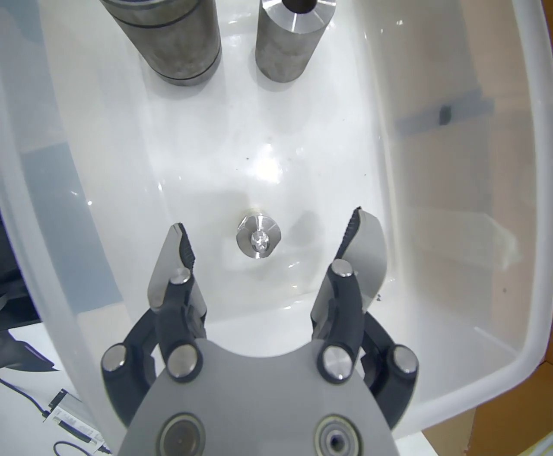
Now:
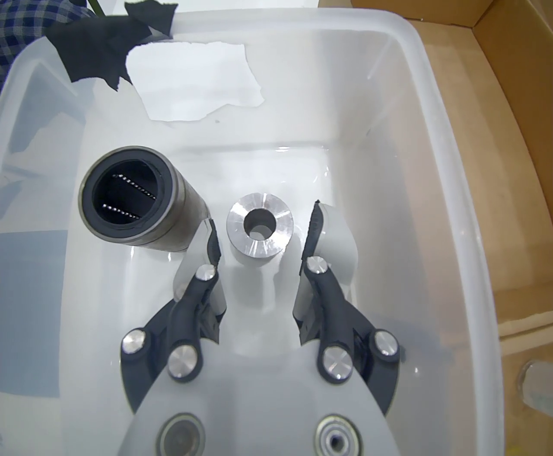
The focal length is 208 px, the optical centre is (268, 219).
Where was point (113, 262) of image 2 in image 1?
[121, 110]
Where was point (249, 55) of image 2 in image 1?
out of view
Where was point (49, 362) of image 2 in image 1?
[86, 233]
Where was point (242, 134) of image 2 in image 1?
out of view
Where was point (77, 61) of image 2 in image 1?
out of view
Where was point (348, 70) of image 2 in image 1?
out of view
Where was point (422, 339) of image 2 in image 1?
[473, 80]
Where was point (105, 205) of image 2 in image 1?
out of view
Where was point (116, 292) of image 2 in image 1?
[135, 142]
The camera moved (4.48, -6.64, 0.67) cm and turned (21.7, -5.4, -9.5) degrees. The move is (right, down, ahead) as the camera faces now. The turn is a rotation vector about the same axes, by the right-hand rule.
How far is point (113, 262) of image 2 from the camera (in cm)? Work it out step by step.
Same point in image 1: (121, 110)
Lens distortion: small
With the camera's turn undone = (121, 110) rotated by (-21.7, 5.4, 9.5) degrees = (174, 183)
Shift in y = 183 - 262 = -79 px
Pixels from centre = 183 - 219 = -36 px
Depth = (focal length * move down - pixels from centre * move ahead) / shift = (208 * (-6.64) - (-36) * 0.67) / (-79) = (-1381.12 - (-24.12)) / (-79) = -1357 / (-79) = 17.2 cm
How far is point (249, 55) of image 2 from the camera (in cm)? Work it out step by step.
Same point in image 1: out of view, so can't triangulate
Depth ≈ 10.6 cm
